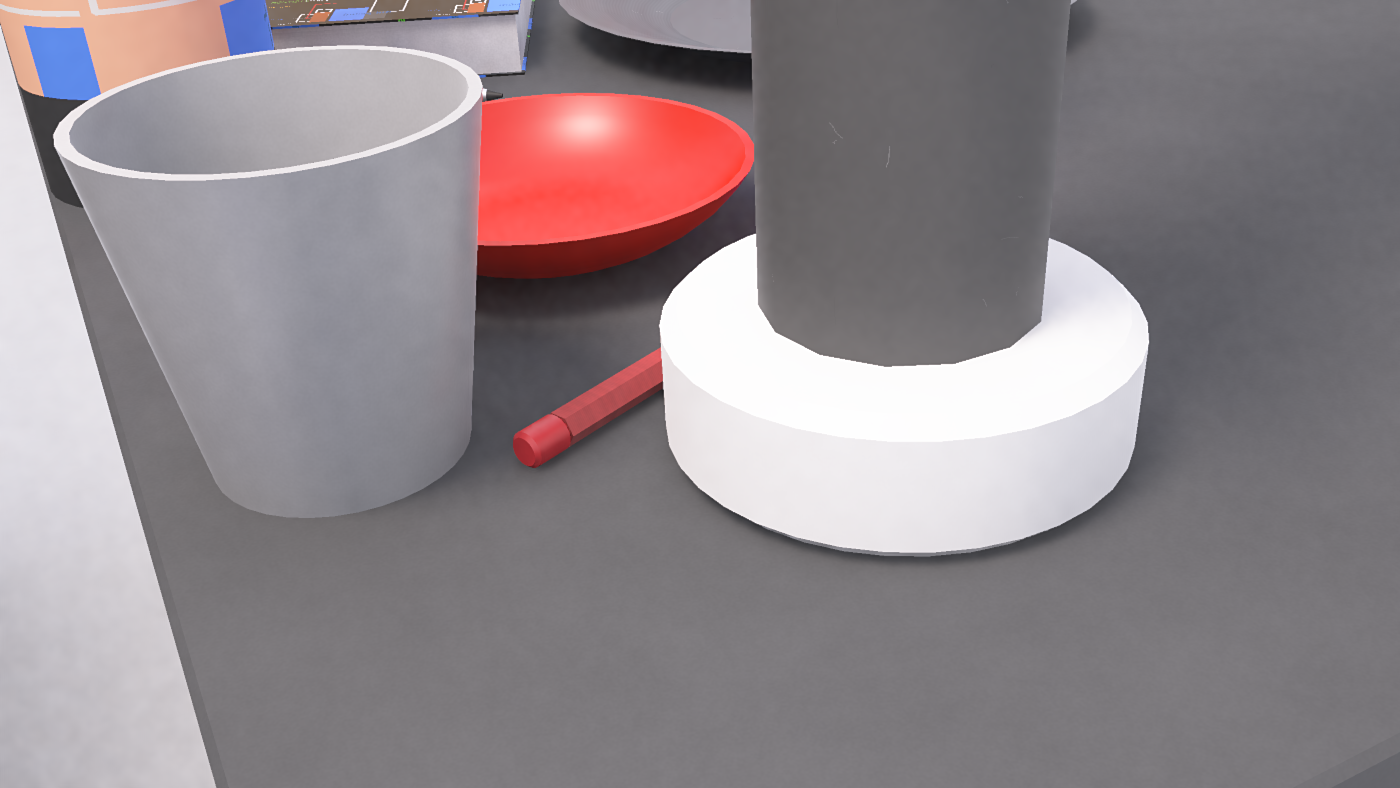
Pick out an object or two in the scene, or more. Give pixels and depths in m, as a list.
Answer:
- cup (300, 263): 0.268 m

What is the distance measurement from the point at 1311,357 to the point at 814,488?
0.510 ft

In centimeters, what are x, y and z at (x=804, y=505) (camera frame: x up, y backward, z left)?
(-2.3, -28.3, -2.2)

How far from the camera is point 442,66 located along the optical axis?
0.315 m

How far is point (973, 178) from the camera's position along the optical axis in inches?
10.51

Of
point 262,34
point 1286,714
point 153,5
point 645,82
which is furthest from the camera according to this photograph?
point 645,82

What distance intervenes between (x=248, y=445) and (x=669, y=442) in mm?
94

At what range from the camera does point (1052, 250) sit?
0.333m

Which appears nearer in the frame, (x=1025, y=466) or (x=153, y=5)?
(x=1025, y=466)

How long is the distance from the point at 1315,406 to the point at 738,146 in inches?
7.53

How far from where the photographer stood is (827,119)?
10.46 inches

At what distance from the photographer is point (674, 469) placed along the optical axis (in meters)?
0.320

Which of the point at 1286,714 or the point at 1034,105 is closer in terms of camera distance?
the point at 1286,714

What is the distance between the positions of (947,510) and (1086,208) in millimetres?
201

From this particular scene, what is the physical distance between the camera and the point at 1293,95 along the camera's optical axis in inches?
20.88

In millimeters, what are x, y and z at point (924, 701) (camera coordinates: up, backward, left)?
(-56, -250, -41)

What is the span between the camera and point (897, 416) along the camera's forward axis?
0.887 feet

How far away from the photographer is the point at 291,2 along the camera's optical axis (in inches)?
24.22
